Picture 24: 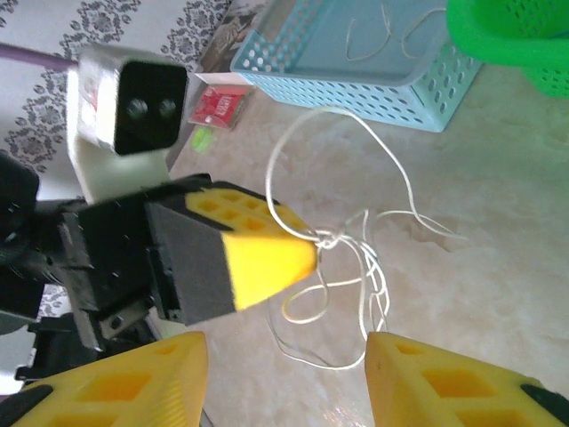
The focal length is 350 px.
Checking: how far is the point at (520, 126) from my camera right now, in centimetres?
Along the camera's viewing axis, the point at (520, 126) is 27.0 cm out.

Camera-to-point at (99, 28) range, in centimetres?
Measured from the camera, the point at (99, 28) is 58.1 cm away.

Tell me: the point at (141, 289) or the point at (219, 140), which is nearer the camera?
Depth-wise, of the point at (141, 289) and the point at (219, 140), the nearer is the point at (141, 289).

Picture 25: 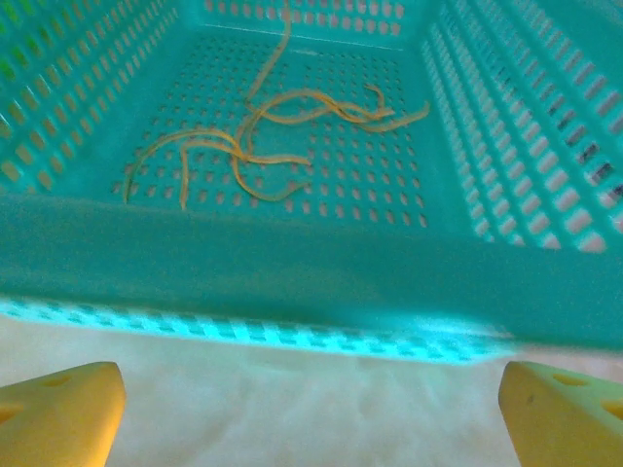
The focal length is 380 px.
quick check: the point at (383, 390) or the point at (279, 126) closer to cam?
Out of the point at (383, 390) and the point at (279, 126), closest to the camera is the point at (383, 390).

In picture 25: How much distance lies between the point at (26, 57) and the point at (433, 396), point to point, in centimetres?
Between the point at (26, 57) and the point at (433, 396), the distance is 21.3 cm.

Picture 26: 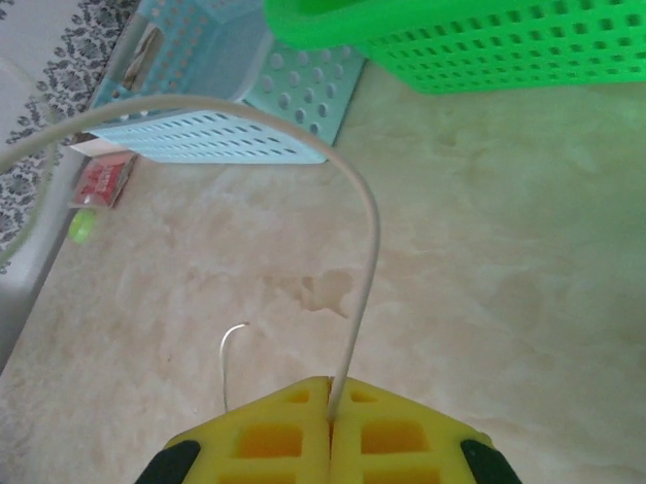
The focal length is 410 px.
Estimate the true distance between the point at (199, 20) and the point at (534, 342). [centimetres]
The point at (199, 20) and the point at (534, 342) sit about 48.7 cm from each other.

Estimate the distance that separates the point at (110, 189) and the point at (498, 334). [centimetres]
A straight line from the point at (110, 189) to the point at (498, 334) would be 49.6 cm long.

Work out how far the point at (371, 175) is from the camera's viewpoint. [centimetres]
The point at (371, 175) appears at a camera distance of 24.9 cm.

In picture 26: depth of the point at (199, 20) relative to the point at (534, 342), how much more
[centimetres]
The depth of the point at (199, 20) minus the depth of the point at (534, 342) comes out to 30.9 cm.

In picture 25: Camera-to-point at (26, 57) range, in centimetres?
The camera is separated from the point at (26, 57) by 15.6 cm.

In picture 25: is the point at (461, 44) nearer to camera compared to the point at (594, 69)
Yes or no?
no

